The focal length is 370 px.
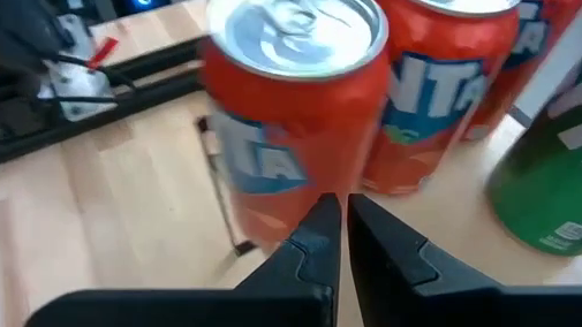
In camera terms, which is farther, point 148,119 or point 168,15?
point 168,15

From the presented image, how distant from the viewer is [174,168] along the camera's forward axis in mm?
402

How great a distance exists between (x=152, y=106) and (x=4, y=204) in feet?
0.565

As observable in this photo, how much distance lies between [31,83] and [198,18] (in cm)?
24.6

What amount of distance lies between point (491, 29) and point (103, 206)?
14.52 inches

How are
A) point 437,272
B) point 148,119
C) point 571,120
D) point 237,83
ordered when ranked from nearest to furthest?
1. point 437,272
2. point 237,83
3. point 571,120
4. point 148,119

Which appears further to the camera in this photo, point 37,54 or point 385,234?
point 37,54

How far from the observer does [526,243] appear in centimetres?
19.2

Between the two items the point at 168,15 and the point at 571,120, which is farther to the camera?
the point at 168,15

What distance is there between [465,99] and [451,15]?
3.7 centimetres

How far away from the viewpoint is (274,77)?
101 mm

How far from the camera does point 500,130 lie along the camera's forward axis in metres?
0.244

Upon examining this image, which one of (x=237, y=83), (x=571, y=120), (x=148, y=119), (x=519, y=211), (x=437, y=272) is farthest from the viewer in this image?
(x=148, y=119)

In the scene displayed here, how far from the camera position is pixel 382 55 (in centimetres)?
11.5

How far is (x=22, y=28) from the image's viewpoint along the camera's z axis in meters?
0.122

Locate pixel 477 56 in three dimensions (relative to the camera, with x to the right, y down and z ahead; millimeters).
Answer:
(66, -38, 127)

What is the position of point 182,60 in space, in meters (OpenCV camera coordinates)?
(-0.137, -0.131, 0.478)

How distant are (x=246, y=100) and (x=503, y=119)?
19.1 cm

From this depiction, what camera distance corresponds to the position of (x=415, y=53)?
0.423 ft

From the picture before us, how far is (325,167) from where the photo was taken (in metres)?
0.127

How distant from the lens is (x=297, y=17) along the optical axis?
4.47 inches

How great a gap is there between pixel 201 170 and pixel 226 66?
30.4 centimetres

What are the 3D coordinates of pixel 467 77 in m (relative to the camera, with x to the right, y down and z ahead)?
(0.066, -0.032, 0.134)
